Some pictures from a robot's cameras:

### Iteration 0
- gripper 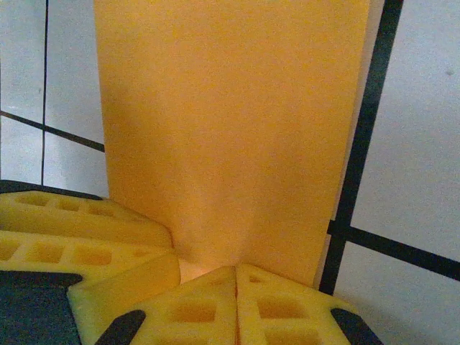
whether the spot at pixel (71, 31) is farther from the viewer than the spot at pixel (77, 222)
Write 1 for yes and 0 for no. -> 1
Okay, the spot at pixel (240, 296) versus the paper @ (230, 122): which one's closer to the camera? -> Between the spot at pixel (240, 296) and the paper @ (230, 122), the lens is nearest to the spot at pixel (240, 296).
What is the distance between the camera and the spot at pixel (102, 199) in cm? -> From the viewpoint of this photo, the spot at pixel (102, 199) is 12.3 centimetres away.

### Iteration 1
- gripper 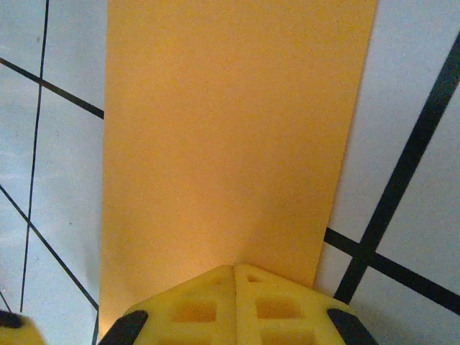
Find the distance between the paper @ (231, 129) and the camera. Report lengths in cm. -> From where the picture was taken, the paper @ (231, 129) is about 9.0 centimetres away.
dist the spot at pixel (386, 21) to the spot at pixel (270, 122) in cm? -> Straight-line distance, the spot at pixel (386, 21) to the spot at pixel (270, 122): 3.6 centimetres.
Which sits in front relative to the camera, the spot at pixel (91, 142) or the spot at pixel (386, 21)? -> Of the spot at pixel (91, 142) and the spot at pixel (386, 21), nearest the camera position is the spot at pixel (386, 21).
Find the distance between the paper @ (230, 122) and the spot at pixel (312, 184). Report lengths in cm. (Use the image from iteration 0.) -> Between the paper @ (230, 122) and the spot at pixel (312, 184), the distance is 3.3 centimetres.
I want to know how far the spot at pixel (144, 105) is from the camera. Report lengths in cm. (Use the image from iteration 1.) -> The distance from the camera to the spot at pixel (144, 105) is 11.5 centimetres.
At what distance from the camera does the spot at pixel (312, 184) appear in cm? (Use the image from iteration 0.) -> The spot at pixel (312, 184) lies at roughly 7.7 centimetres from the camera.
